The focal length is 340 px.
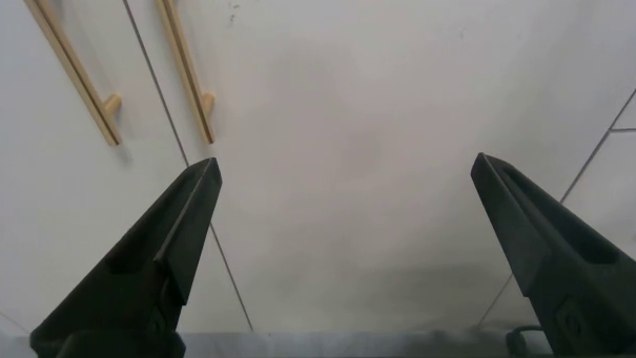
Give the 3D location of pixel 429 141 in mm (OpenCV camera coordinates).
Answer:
(96, -33, 295)

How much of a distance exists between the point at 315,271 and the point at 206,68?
0.973ft

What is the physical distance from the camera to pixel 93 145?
11.74 inches

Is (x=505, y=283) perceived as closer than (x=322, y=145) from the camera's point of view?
No

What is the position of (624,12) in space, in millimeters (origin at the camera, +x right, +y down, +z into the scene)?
(202, -110, 223)

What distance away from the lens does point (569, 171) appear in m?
0.321

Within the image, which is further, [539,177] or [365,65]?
[539,177]

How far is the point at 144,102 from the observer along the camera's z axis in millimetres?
268

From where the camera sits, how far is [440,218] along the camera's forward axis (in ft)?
1.213

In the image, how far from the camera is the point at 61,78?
0.832 feet

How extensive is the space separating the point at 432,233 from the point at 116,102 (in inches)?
13.19

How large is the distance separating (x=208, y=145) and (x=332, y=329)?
438 mm

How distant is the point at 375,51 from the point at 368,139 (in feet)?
0.252

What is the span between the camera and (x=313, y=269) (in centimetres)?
44.8

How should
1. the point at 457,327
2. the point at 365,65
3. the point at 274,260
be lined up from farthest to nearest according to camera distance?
the point at 457,327 → the point at 274,260 → the point at 365,65

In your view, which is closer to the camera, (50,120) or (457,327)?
(50,120)

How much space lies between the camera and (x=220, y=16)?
0.223 meters

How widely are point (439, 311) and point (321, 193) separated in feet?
1.097

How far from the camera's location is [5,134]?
0.948 ft

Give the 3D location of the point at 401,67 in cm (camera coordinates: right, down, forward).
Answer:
(6.0, -8.1, 24.8)

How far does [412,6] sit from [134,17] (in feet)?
0.588

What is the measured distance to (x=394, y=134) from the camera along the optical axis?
0.952 ft

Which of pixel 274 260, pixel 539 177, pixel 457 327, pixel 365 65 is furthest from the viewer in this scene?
pixel 457 327
